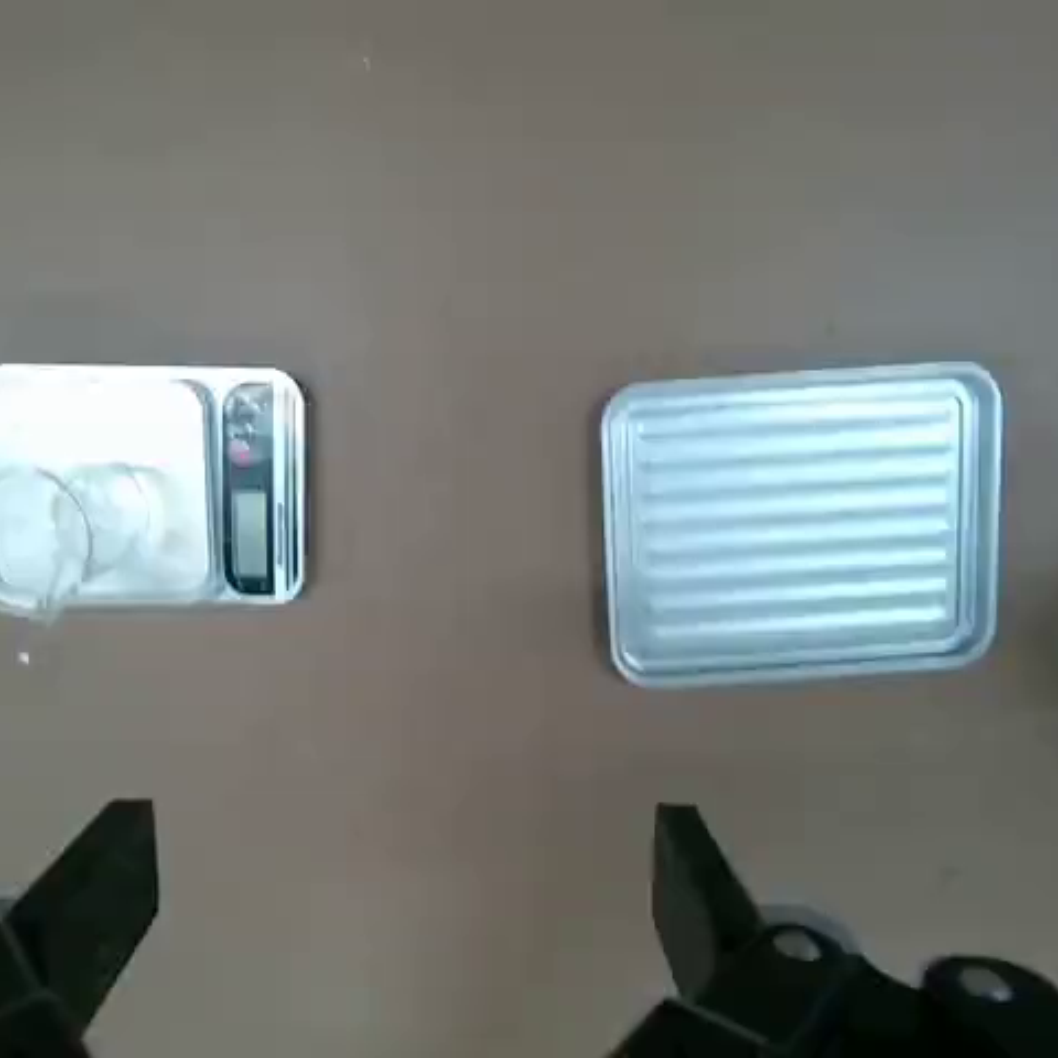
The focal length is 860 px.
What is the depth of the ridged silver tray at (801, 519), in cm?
56.3
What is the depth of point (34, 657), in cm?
57.8
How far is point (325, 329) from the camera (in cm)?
54.7
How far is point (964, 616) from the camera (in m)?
0.572
